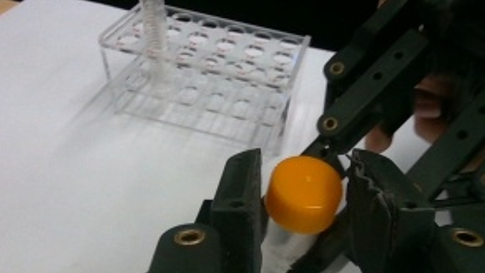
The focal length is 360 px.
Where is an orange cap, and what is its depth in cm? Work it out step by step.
Location: (303, 193)
Edge pixels: (295, 231), (313, 157)
Span in the image = √((313 - 295)² + (231 - 157)²) = 76 px
Physical span ≈ 2.2 cm
Depth = focal length × physical span / span in the image = 360 × 2.2 / 76 = 10.4 cm
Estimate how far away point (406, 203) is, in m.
0.074
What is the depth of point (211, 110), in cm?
33.5
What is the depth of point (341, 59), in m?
0.140
